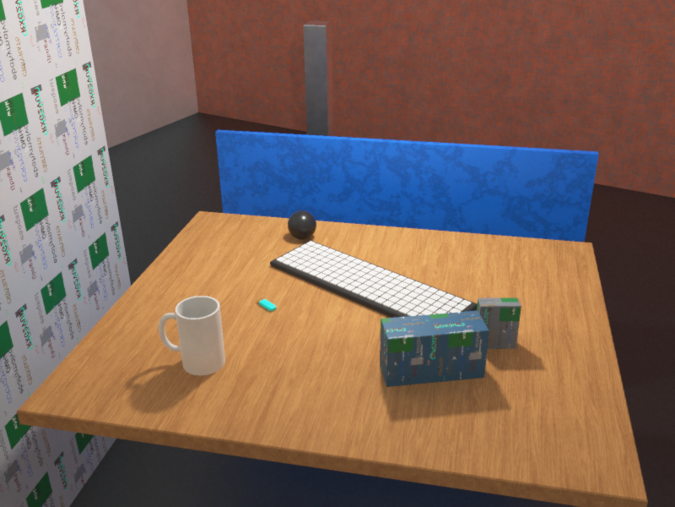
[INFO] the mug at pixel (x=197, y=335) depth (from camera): 46.6 inches.
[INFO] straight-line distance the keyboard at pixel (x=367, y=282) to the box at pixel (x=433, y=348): 12.7 inches.
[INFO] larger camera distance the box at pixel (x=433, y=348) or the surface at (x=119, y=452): The surface at (x=119, y=452).
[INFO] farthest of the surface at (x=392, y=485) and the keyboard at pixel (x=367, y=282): The surface at (x=392, y=485).
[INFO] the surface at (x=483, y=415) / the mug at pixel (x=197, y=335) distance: 18.7 inches.
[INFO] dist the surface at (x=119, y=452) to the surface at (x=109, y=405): 33.8 inches.
